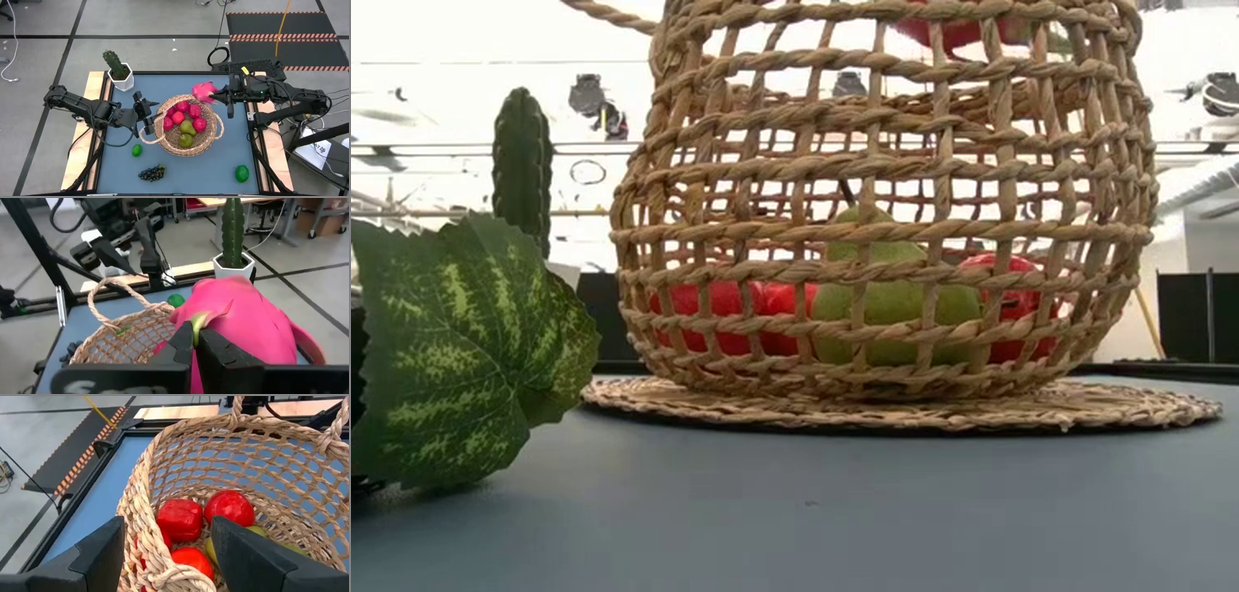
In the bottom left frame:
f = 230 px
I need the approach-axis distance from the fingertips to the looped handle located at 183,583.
40 mm
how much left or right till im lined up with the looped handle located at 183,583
Right 18 mm
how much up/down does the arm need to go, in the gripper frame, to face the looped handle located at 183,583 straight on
Down 72 mm
